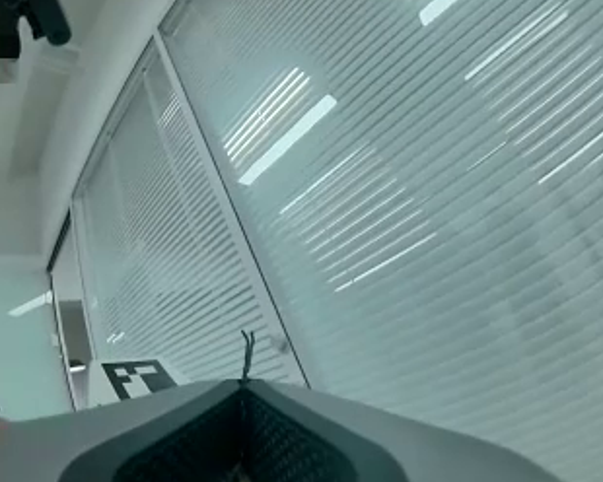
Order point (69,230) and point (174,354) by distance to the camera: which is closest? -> point (174,354)
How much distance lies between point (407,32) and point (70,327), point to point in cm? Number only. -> 269.4
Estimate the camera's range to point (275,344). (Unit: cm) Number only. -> 59.8
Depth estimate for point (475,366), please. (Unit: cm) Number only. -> 40.9
